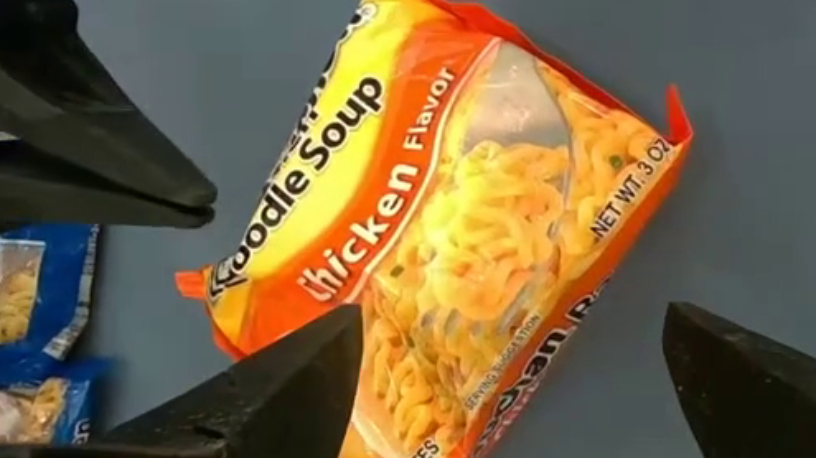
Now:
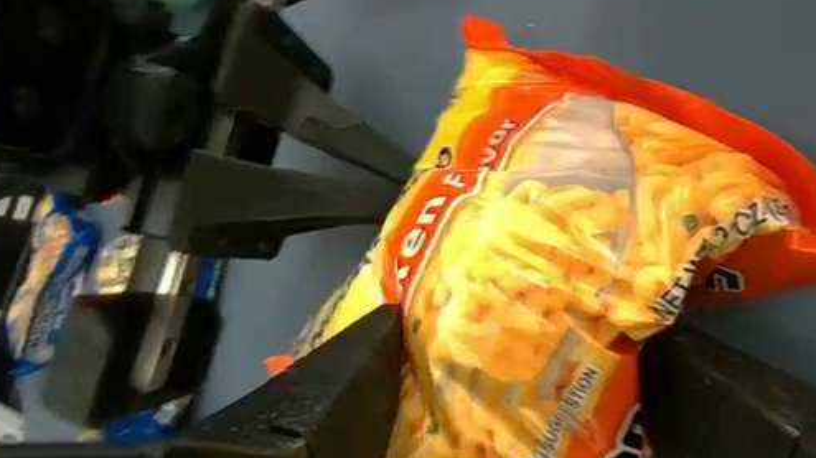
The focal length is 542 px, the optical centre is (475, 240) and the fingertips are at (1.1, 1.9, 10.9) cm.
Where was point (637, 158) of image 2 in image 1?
[567, 113]
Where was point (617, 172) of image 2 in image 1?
[554, 127]
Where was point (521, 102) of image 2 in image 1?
[451, 53]
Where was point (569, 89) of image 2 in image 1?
[491, 38]
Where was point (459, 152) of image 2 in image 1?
[396, 96]
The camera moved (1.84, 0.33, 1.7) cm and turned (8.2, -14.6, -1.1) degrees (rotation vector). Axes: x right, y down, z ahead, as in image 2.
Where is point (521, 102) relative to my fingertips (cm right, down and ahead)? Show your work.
In image 1: (451, 53)
Lens distortion: small
Corrected for the turn = (451, 53) rotated by (-8.2, 14.6, 1.1) degrees = (592, 134)
Parallax in x = 592 − 521 = 71 px
Pixels from centre = 592 − 475 = 117 px
Depth = (focal length × move right − pixels from centre × move ahead) ÷ parallax = (542 × 1.84 − 117 × 1.7) ÷ 71 = (997.28 − 198.9) ÷ 71 = 798.38 ÷ 71 = 11.2 cm
Right of the camera = (x − centre x) × depth ÷ focal length = (521 − 475) × 11.2 ÷ 542 = 1.0 cm
Down from the camera = (y − centre y) × depth ÷ focal length = (102 − 240) × 11.2 ÷ 542 = -2.9 cm
From the fingertips = (right, down, depth) − fingertips = (1.0, -2.9, 11.2) − (1.1, 1.9, 10.9) = (-0.1, -4.8, 0.3) cm
Between the fingers? no
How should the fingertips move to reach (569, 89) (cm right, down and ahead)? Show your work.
In image 1: (491, 38)
Lens distortion: small
Corrected for the turn = (491, 38) rotated by (-8.2, 14.6, 1.1) degrees = (633, 118)
Parallax in x = 633 − 569 = 64 px
Pixels from centre = 633 − 475 = 158 px
Depth = (focal length × move right − pixels from centre × move ahead) ÷ parallax = (542 × 1.84 − 158 × 1.7) ÷ 64 = (997.28 − 268.6) ÷ 64 = 728.68 ÷ 64 = 11.4 cm
Right of the camera = (x − centre x) × depth ÷ focal length = (569 − 475) × 11.4 ÷ 542 = 2.0 cm
Down from the camera = (y − centre y) × depth ÷ focal length = (89 − 240) × 11.4 ÷ 542 = -3.2 cm
From the fingertips = (right, down, depth) − fingertips = (2.0, -3.2, 11.4) − (1.1, 1.9, 10.9) = (0.9, -5.1, 0.5) cm
Between the fingers? no
